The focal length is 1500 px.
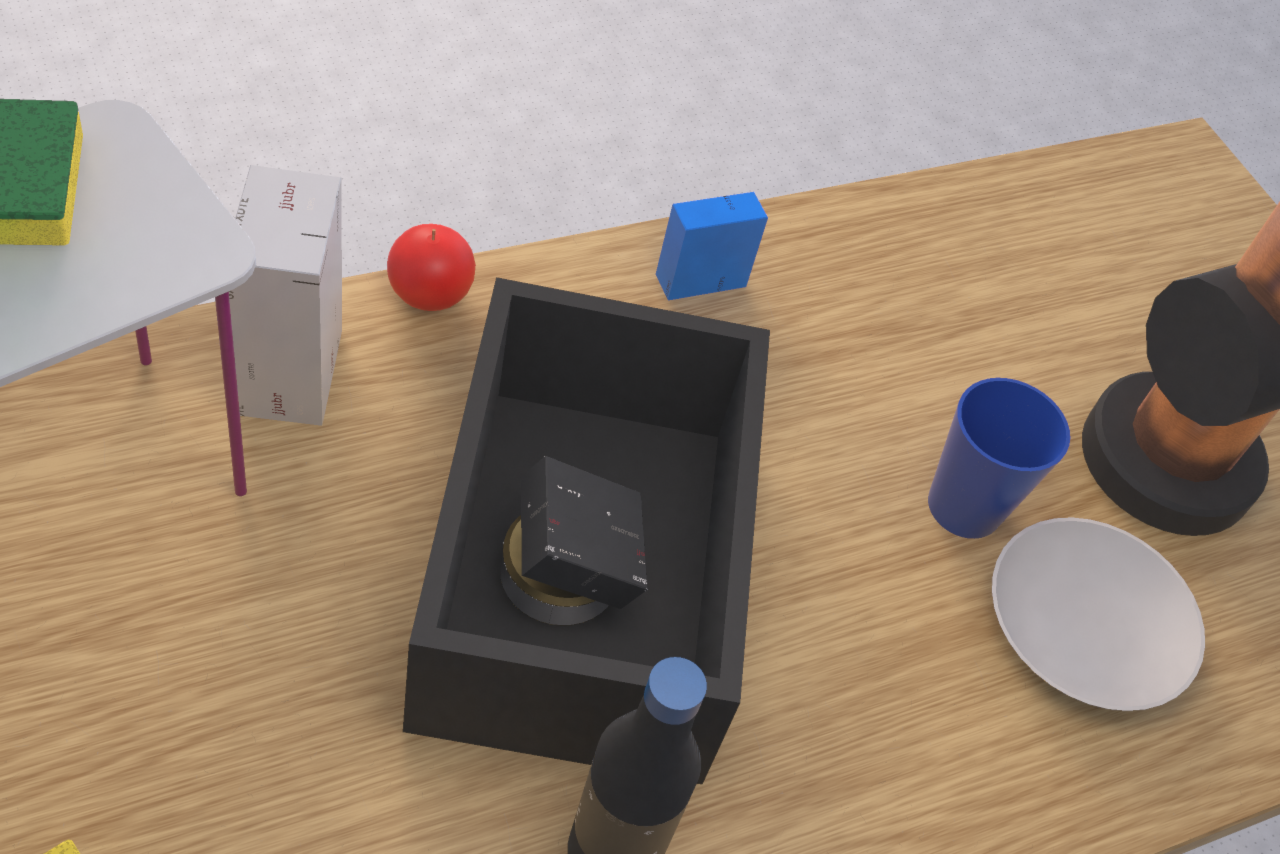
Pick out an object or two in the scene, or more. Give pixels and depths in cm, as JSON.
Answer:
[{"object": "box", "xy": [289, 295], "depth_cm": 99.7}, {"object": "bowl", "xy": [1098, 614], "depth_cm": 111.4}]

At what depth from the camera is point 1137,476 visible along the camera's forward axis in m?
1.16

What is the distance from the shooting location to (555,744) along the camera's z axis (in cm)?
96.5

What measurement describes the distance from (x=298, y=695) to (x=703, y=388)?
1.200 feet

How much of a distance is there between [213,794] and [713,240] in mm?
565

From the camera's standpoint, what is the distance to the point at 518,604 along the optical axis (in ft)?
3.39

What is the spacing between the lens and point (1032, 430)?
1115 mm

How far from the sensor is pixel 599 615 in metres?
1.05

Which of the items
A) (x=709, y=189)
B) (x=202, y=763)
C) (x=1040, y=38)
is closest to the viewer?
(x=202, y=763)

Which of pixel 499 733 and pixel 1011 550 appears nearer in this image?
pixel 499 733

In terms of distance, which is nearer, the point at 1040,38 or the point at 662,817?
the point at 662,817

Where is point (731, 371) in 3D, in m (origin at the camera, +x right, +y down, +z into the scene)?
(0.067, -0.041, 1.096)

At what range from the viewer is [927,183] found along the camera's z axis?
1380mm

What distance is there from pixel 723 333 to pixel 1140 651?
0.39m

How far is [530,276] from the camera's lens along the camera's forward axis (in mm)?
1233

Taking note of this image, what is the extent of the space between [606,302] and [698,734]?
31.8 cm

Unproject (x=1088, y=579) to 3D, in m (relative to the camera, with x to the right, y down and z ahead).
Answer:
(0.339, 0.115, 1.131)

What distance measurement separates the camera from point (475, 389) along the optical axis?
3.288ft
